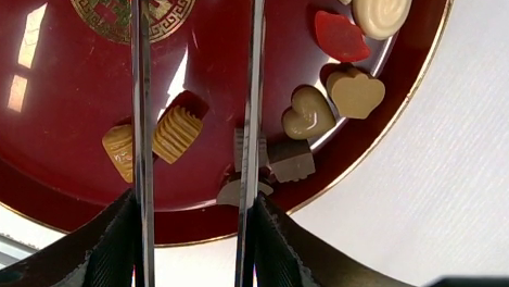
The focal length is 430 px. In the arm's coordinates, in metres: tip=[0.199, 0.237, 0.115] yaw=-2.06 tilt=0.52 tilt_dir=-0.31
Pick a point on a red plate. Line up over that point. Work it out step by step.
Red plate: at (25, 23)
Where the gripper would land: (215, 117)
Offset right in the picture ≈ -0.105 m
Offset up in the picture ≈ 0.050 m
Picture right, in the arm's axes = (cos(yaw), sin(yaw)) = (cos(-2.06), sin(-2.06)) = (-0.470, -0.883)
Picture up, in the arm's axes = (-sin(yaw), cos(yaw)) = (0.883, -0.470)
Move = offset right · picture right + offset up · picture up = -0.105 · (-0.470, -0.883) + 0.050 · (0.883, -0.470) = (0.093, 0.069) m
Goal = tip + move = (0.199, 0.237) + (0.093, 0.069) = (0.292, 0.306) m
Length of the move = √(0.093² + 0.069²) = 0.116 m
Lined up before moving (within 0.02 m)? 0.116 ≥ 0.02, so no
